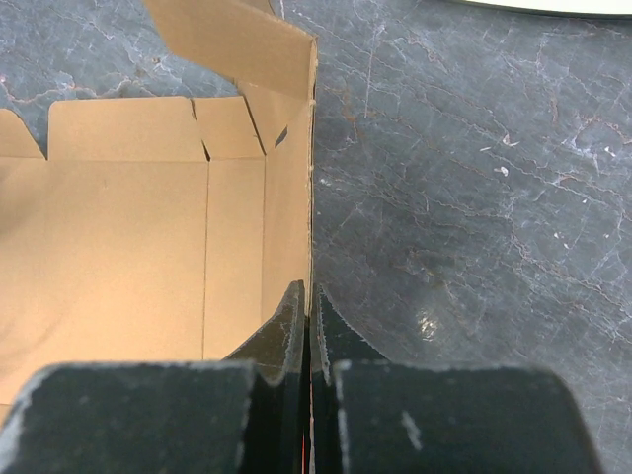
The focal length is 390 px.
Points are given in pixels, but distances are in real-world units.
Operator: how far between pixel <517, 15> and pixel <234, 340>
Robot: 364 mm
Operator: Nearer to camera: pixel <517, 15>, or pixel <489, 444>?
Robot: Pixel <489, 444>
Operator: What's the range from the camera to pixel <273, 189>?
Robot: 334 mm
